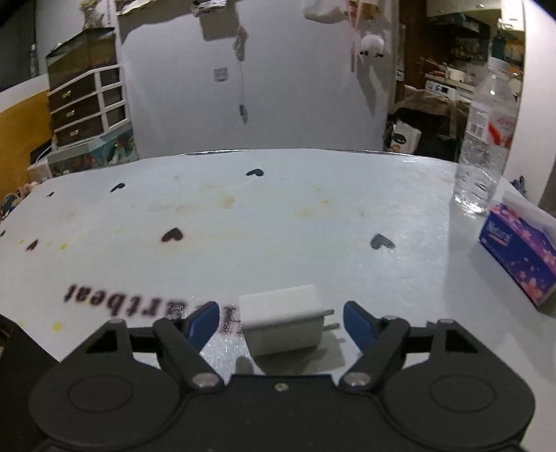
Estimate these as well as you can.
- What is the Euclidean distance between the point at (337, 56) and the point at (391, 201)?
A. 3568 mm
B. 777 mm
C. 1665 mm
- B
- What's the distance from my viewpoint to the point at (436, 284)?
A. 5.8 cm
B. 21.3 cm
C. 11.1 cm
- B
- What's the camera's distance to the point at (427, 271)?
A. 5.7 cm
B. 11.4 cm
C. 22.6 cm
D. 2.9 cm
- C
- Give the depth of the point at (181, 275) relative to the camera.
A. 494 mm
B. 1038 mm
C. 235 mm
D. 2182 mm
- C
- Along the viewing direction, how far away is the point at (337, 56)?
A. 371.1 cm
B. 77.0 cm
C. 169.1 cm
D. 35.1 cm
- B
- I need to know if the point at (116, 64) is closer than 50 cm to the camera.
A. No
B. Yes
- A
